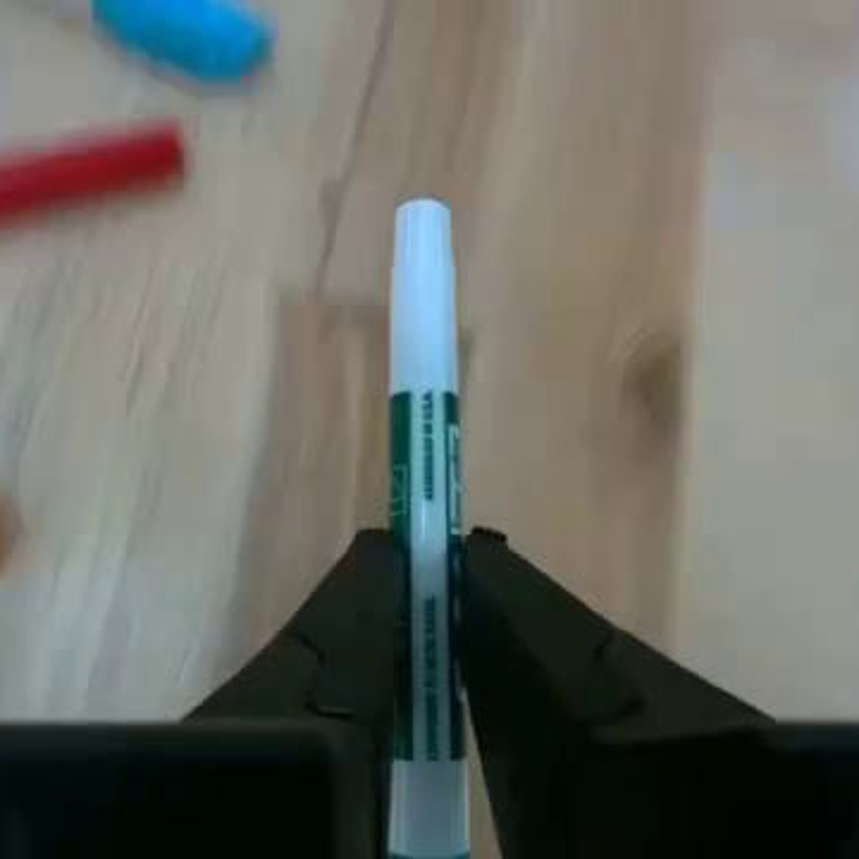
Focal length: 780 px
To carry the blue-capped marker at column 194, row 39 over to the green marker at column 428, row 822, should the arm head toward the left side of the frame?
no

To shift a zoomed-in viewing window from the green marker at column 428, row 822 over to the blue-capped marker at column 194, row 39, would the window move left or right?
left

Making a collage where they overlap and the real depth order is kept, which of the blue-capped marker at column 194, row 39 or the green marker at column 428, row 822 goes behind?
the blue-capped marker

